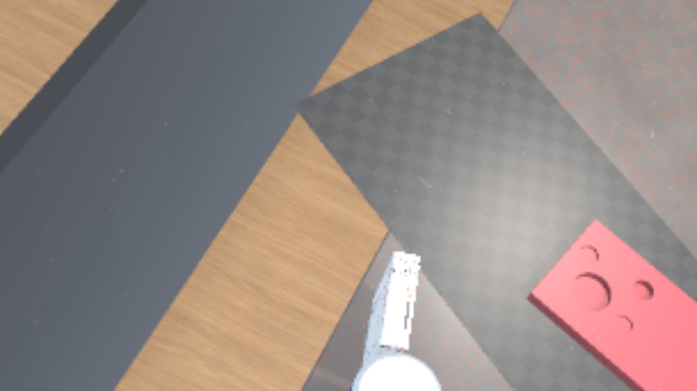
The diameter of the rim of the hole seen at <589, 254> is 1.9 cm.
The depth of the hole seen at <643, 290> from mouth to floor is 0.9 cm.
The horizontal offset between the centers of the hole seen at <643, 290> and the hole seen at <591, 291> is 5.1 cm.
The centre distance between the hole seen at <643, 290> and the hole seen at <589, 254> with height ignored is 5.9 cm.
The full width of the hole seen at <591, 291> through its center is 3.8 cm.
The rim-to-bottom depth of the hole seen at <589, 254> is 0.4 cm.
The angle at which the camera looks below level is 60°.
